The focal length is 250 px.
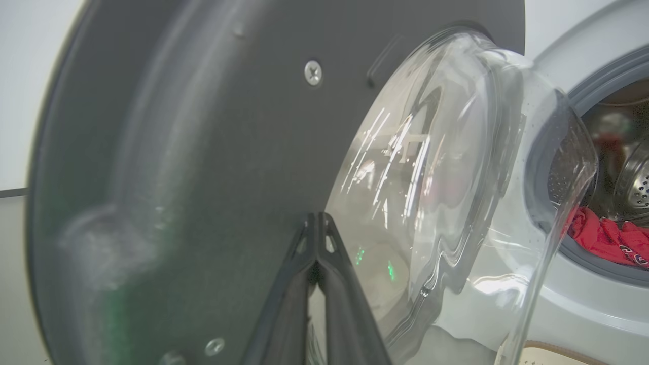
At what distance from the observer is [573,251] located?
1.253ft

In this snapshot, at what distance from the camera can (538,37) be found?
0.299m

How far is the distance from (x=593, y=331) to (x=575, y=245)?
162 mm

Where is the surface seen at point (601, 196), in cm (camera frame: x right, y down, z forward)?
(44.6, 0.2, 37.7)

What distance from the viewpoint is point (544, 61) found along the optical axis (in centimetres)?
31.7

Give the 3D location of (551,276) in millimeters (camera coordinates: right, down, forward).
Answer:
(396, 141, 416)

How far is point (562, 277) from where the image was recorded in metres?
0.407

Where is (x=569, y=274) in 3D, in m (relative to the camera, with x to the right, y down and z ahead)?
(0.413, 0.134, 0.399)

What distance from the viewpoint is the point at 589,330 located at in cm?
39.4

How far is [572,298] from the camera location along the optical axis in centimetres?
40.8

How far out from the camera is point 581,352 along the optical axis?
41.5 centimetres

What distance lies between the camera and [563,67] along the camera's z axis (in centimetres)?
30.9

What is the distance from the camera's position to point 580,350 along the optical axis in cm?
41.5
